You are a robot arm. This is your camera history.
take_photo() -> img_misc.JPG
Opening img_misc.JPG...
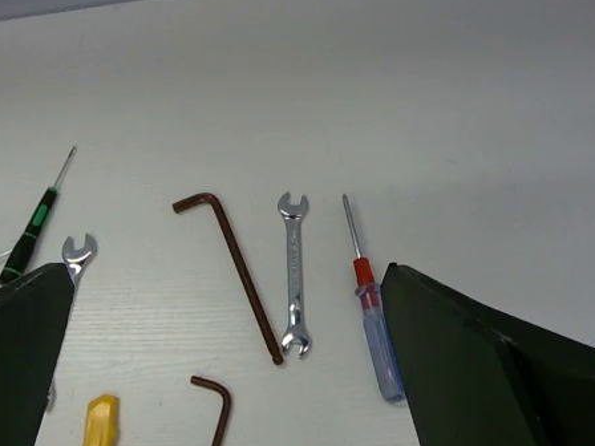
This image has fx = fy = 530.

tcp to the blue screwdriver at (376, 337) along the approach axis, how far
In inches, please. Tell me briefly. Roughly 3.4 in.
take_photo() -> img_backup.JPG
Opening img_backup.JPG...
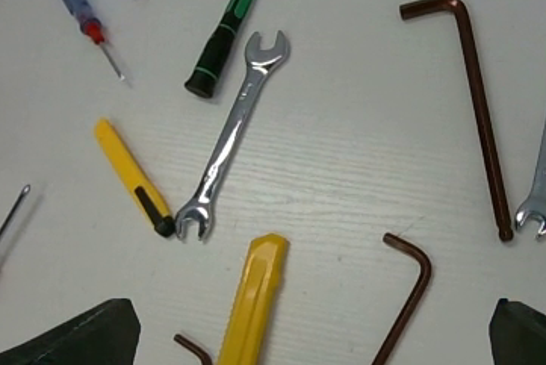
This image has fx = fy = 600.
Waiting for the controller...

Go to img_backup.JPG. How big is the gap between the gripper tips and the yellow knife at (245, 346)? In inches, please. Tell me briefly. About 7.7 in.
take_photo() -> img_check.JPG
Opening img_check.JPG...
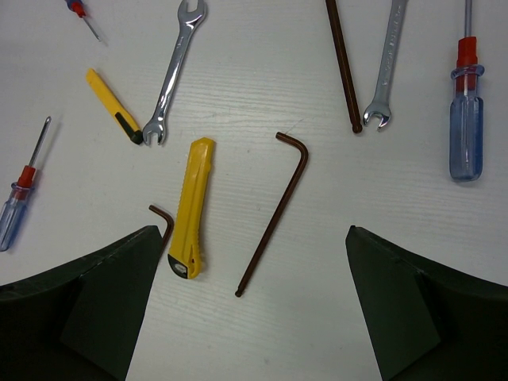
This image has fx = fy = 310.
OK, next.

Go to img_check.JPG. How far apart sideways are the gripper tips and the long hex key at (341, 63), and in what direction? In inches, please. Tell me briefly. Estimate: 2.8 in to the right.
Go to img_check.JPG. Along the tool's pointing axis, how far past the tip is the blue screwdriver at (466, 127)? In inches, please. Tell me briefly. 3.7 in from the fingertips.
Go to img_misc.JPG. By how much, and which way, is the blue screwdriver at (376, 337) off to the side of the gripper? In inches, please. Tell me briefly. Estimate: 4.2 in to the right.
